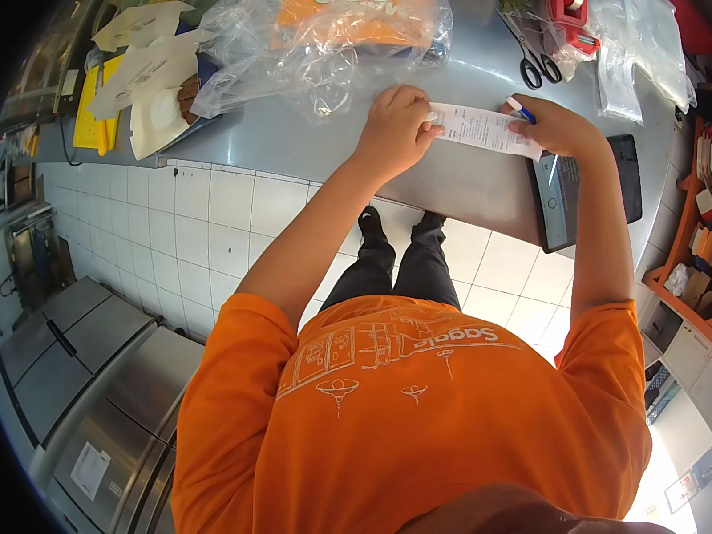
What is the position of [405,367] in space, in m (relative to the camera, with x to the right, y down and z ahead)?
(0.039, 0.081, 0.209)

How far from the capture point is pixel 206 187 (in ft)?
4.433

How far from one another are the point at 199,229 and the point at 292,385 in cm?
161.3

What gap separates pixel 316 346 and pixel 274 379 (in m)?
0.047

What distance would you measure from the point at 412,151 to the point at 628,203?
0.398m

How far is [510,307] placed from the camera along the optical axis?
1.308 meters

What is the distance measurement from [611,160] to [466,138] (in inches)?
7.75

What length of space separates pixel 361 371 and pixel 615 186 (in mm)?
337

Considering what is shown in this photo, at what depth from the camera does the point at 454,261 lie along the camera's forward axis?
1.300 m

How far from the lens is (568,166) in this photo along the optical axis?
0.988 feet

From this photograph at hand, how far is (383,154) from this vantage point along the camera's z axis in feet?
0.974

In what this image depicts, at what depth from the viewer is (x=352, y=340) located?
23.1 centimetres

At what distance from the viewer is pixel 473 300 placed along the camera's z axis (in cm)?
133.1

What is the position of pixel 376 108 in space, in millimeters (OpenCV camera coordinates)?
(20, -201, 305)

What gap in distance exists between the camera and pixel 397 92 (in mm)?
286

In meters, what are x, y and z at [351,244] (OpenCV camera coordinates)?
(-0.021, -0.101, 1.228)

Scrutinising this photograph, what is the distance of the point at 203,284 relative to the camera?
1.619 metres
